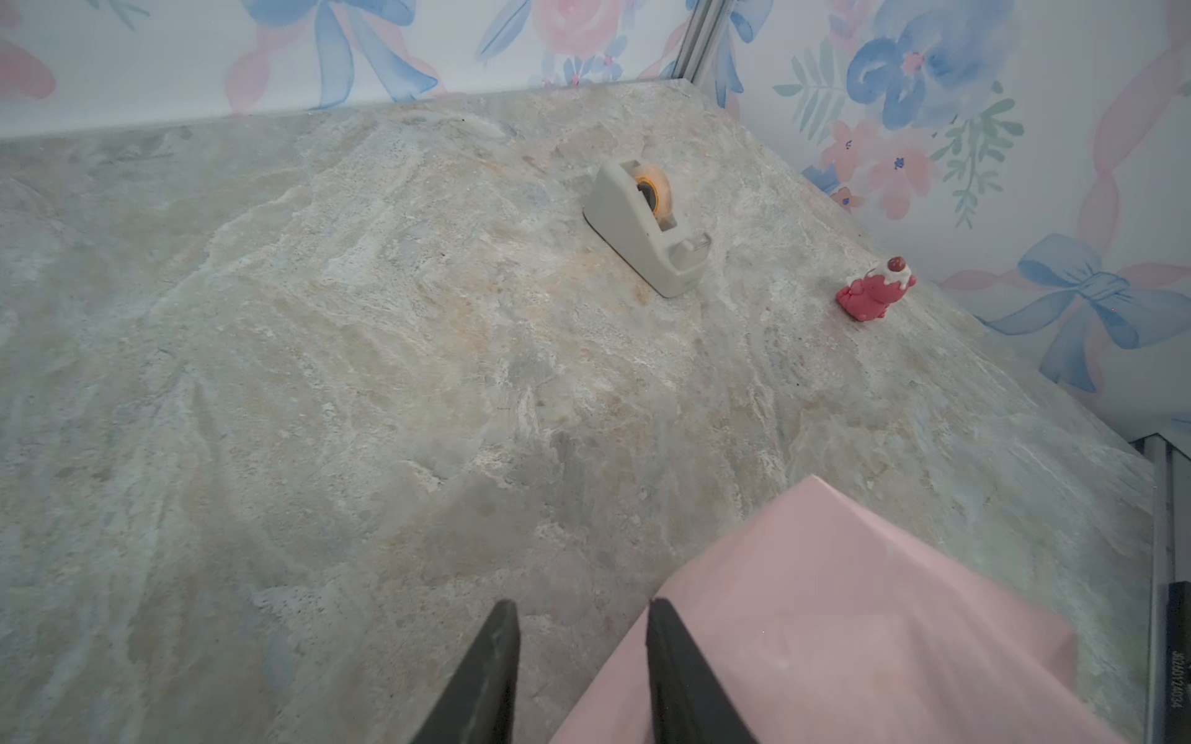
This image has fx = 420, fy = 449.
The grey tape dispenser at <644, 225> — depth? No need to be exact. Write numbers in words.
Three hundred forty-six millimetres.
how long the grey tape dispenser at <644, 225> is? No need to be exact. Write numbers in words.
One hundred twenty-two millimetres.
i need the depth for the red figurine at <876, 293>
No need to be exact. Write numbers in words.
Three hundred ninety-six millimetres.
